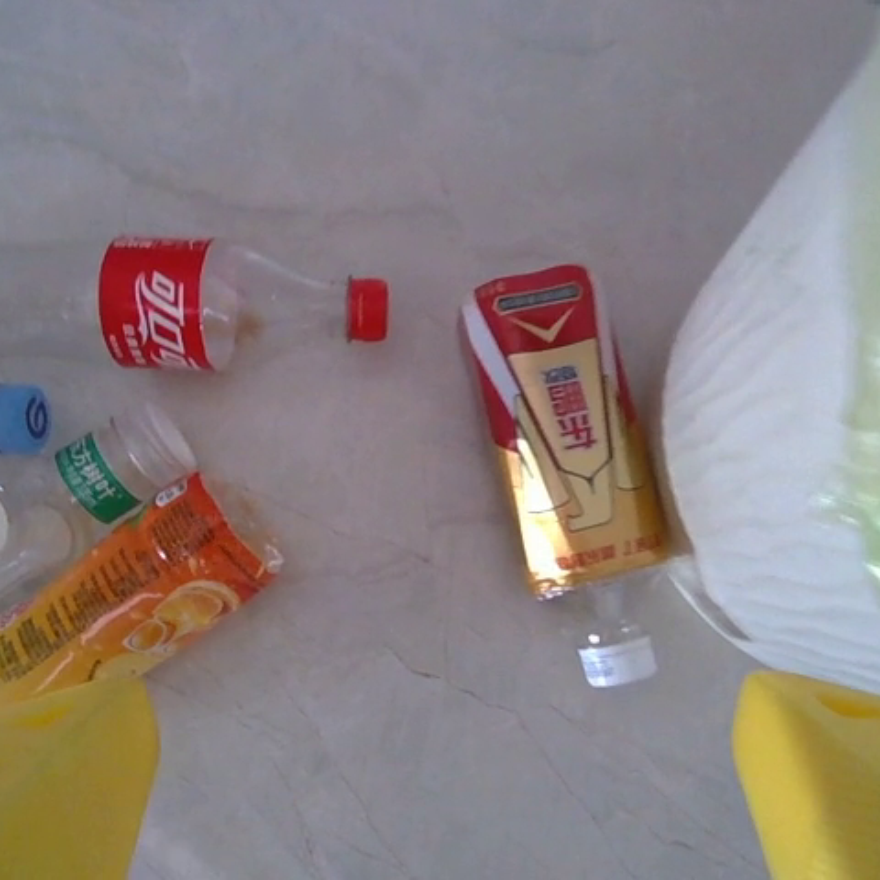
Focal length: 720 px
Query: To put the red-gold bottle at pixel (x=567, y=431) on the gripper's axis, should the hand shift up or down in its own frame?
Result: Down.
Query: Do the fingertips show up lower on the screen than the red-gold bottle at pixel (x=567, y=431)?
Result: Yes.
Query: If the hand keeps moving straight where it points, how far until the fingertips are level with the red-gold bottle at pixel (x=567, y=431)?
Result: 20.3 cm.
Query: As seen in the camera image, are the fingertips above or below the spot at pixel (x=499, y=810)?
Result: Above.
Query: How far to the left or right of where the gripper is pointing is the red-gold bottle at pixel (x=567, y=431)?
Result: Right: 5.4 cm.
